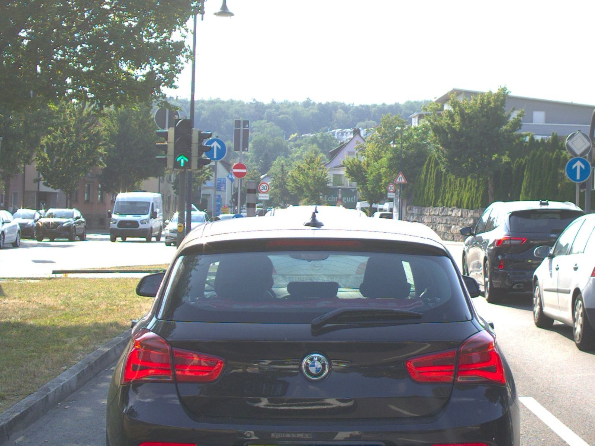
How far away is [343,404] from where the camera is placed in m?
4.87

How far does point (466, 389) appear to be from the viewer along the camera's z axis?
16.4 ft

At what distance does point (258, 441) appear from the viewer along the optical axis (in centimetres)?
482

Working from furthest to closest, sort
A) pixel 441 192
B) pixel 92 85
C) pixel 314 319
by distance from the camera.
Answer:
pixel 441 192 → pixel 92 85 → pixel 314 319

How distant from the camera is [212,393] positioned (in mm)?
4918

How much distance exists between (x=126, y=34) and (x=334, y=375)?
474 inches

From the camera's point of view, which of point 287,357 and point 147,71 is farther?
point 147,71

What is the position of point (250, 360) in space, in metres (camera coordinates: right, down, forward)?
(-0.18, 0.52, 4.89)

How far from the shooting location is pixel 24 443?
797cm

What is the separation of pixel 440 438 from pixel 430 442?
0.15ft

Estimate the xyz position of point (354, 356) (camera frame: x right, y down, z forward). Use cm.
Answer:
(22, 51, 486)

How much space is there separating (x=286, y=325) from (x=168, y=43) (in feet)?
39.8

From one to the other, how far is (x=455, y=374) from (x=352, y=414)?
0.44 meters

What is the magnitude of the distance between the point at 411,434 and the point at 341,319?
1.87 ft

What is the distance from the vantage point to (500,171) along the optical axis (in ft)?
200

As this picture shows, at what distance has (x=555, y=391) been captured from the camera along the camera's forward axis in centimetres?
1043

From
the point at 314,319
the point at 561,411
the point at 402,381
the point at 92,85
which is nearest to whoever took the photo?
the point at 402,381

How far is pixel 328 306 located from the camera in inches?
212

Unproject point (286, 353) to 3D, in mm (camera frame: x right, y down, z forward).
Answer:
(-41, 496, 4876)

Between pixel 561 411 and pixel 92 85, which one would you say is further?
pixel 92 85

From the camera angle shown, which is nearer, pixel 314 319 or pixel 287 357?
pixel 287 357

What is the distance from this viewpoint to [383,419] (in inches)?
190

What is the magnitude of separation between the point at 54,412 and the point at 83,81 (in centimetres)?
803
